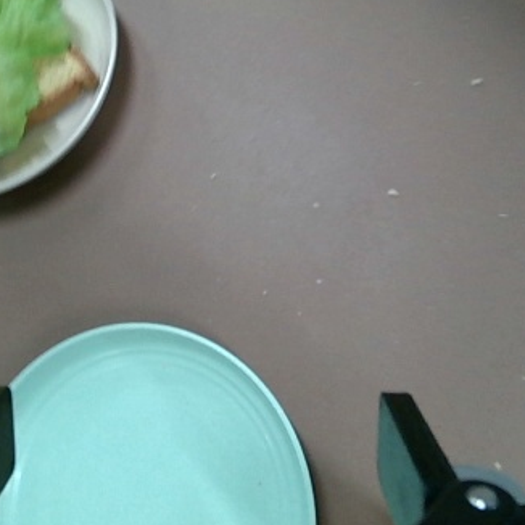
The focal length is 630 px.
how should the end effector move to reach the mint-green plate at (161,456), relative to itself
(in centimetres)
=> left: 3.3 cm; down: 11.8 cm; forward: 17.3 cm
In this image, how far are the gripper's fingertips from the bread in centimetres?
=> 30.7 cm
